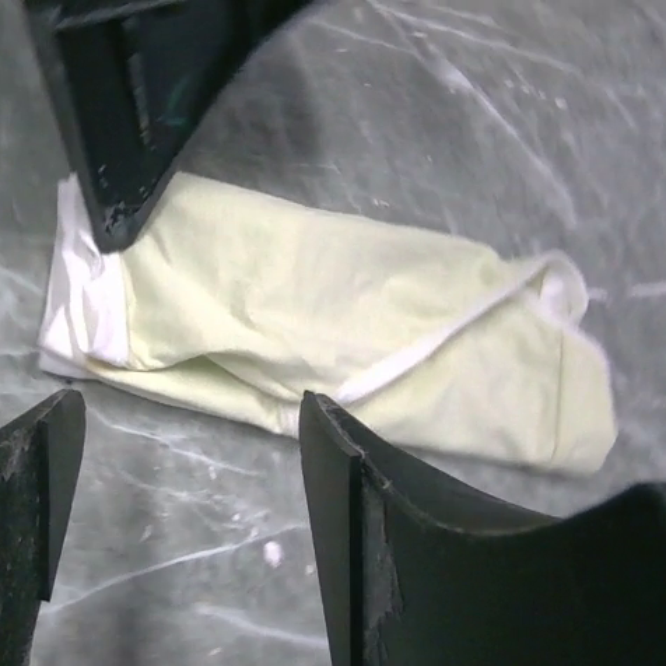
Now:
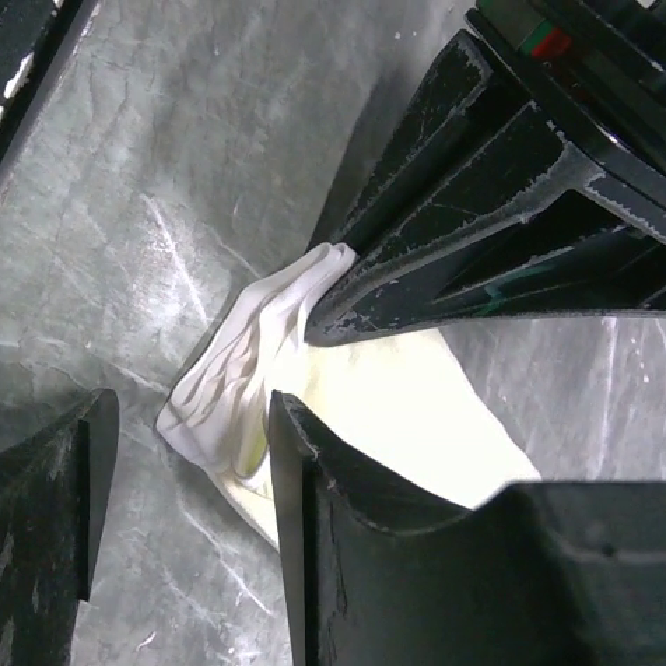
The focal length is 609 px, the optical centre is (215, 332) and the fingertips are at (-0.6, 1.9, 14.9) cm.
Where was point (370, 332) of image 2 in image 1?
[139, 212]
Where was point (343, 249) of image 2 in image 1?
[68, 176]
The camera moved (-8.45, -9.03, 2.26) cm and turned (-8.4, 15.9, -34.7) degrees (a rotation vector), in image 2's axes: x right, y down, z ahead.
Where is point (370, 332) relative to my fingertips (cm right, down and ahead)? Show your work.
Match in image 1: (139, 212)
Lens distortion: small
Without the rotation = (139, 212) rotated by (8.4, -15.9, 34.7) degrees = (82, 33)
Disparity in y = 33 - 332 = -299 px
Pixels from centre = 33 - 332 = -299 px
Depth = (focal length * move down - pixels from centre * move ahead) / disparity = (609 * (-9.03) - (-299) * 2.26) / (-299) = (-5499.27 - (-675.74)) / (-299) = -4823.53 / (-299) = 16.1 cm
Right of the camera = (x - centre x) * depth / focal length = (370 - 215) * 16.1 / 609 = 4.1 cm
Down from the camera = (y - centre y) * depth / focal length = (332 - 332) * 16.1 / 609 = 0.0 cm
Offset = (right, down, depth) - fingertips = (4.1, 0.0, 16.1) - (-0.6, 1.9, 14.9) = (4.7, -1.9, 1.2) cm
Is that point where the fingertips would close? no
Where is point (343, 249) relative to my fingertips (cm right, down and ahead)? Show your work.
Match in image 1: (68, 176)
Lens distortion: small
Without the rotation = (68, 176) rotated by (8.4, -15.9, 34.7) degrees = (36, -58)
Disparity in x = 36 - 343 = -307 px
Pixels from centre = 36 - 215 = -179 px
Depth = (focal length * move right - pixels from centre * move ahead) / disparity = (609 * (-8.45) - (-179) * 2.26) / (-307) = (-5146.05 - (-404.54)) / (-307) = -4741.51 / (-307) = 15.4 cm
Right of the camera = (x - centre x) * depth / focal length = (343 - 215) * 15.4 / 609 = 3.2 cm
Down from the camera = (y - centre y) * depth / focal length = (249 - 332) * 15.4 / 609 = -2.1 cm
Offset = (right, down, depth) - fingertips = (3.2, -2.1, 15.4) - (-0.6, 1.9, 14.9) = (3.8, -4.0, 0.5) cm
Is that point where the fingertips would close? no
